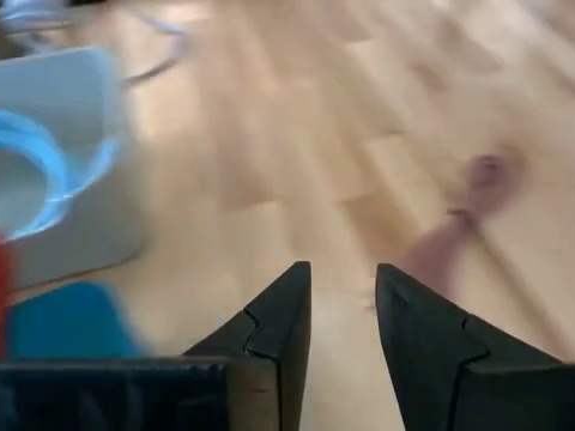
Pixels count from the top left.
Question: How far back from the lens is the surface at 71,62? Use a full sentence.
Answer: In camera coordinates, the surface at 71,62 has a depth of 28.3 cm.

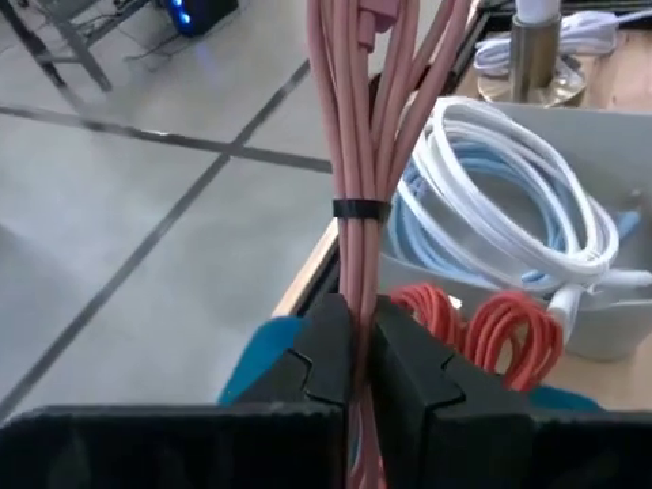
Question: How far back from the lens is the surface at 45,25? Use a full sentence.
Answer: In camera coordinates, the surface at 45,25 has a depth of 296.7 cm.

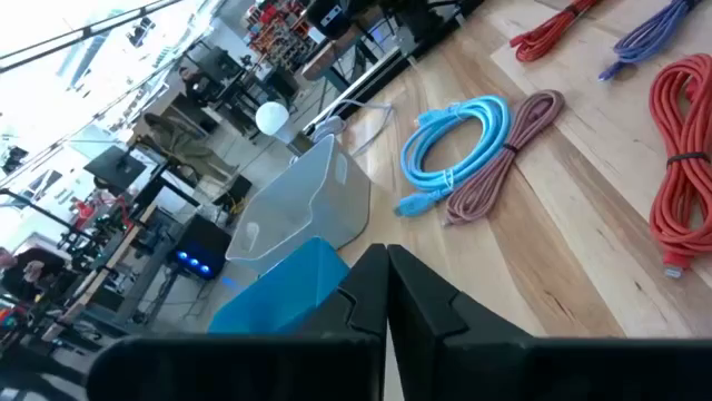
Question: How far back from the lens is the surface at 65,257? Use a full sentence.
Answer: In camera coordinates, the surface at 65,257 has a depth of 332.8 cm.

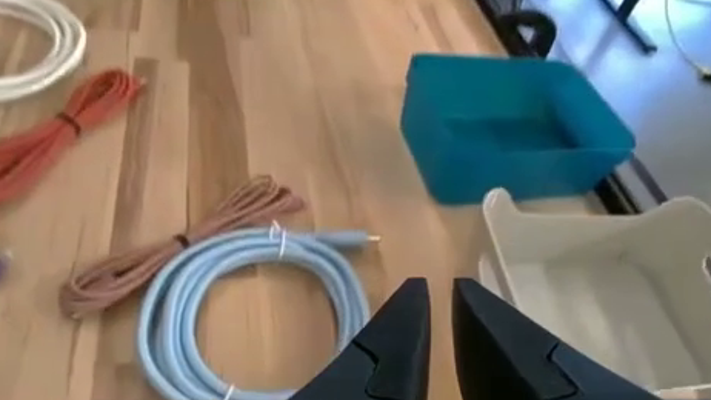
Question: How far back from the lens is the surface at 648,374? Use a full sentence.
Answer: In camera coordinates, the surface at 648,374 has a depth of 32.7 cm.

